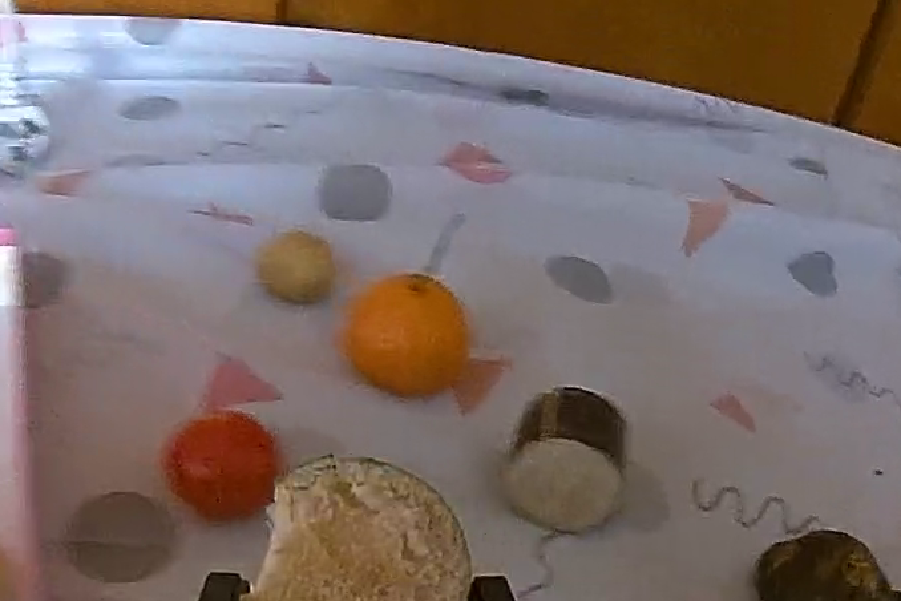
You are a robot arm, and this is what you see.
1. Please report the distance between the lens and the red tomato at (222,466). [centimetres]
20.8
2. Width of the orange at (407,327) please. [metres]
0.040
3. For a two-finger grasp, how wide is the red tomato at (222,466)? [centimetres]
3.0
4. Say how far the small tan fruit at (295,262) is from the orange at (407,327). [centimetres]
5.4
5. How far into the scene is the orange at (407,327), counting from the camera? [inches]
9.9
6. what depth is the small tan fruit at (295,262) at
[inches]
11.1
